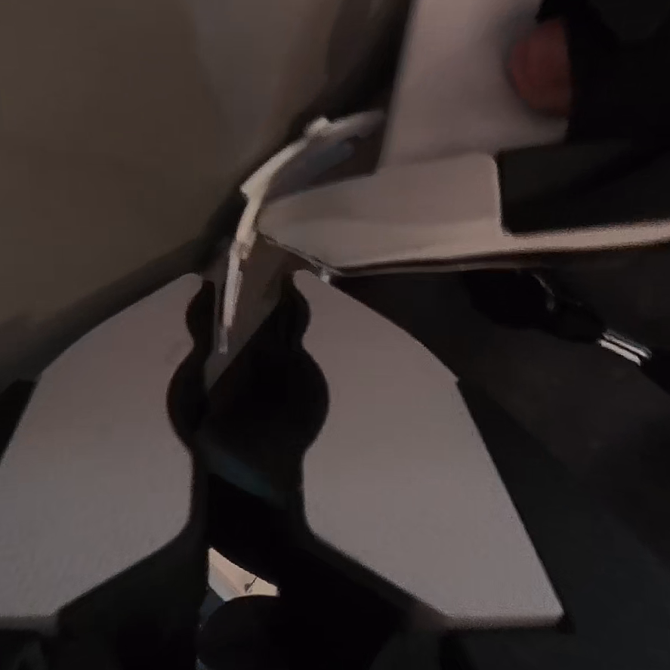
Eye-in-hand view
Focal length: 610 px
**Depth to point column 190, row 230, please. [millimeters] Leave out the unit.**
123

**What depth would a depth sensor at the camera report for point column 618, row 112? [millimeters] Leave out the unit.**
103

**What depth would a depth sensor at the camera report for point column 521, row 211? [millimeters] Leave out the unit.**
110

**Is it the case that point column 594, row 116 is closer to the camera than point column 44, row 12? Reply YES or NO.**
NO

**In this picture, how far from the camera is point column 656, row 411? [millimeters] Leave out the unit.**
259

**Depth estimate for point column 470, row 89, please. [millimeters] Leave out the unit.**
120

